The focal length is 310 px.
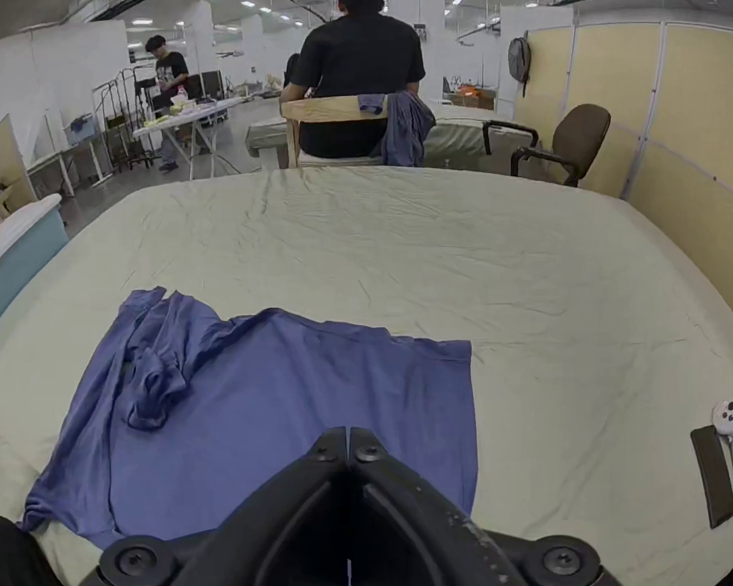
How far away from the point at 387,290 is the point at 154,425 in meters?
0.390

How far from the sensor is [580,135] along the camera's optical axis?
3.471 feet

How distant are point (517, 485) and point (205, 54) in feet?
27.637

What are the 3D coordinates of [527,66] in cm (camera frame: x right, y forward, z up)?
(150.8, 210.1, 209.3)

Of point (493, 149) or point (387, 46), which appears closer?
point (387, 46)

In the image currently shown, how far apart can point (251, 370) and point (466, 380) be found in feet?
0.887

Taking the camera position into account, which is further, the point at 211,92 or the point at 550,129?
the point at 211,92

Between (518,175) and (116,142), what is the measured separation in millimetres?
5740

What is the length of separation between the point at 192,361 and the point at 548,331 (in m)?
0.515

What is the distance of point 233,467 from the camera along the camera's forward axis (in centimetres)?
27.1

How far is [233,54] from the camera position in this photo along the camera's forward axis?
5.295 m

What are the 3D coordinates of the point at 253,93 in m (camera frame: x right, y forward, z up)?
(-2.621, 5.996, 4.743)

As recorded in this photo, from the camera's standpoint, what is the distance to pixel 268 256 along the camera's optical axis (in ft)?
1.879

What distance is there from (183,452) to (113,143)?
5.785 metres

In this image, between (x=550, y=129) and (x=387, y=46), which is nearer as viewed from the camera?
(x=387, y=46)

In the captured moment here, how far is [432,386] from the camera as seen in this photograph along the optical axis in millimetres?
347

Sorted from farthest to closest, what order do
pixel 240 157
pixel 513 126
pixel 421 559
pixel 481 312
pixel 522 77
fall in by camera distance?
pixel 240 157 → pixel 522 77 → pixel 513 126 → pixel 481 312 → pixel 421 559

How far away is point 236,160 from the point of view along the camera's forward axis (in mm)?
3313

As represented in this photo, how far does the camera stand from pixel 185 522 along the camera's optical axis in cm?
21.6

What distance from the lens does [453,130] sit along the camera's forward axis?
66.80 inches

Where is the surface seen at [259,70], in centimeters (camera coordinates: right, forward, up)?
(-241.6, 565.1, 518.4)

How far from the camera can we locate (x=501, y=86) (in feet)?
9.399

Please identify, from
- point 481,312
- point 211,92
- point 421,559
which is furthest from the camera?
point 211,92
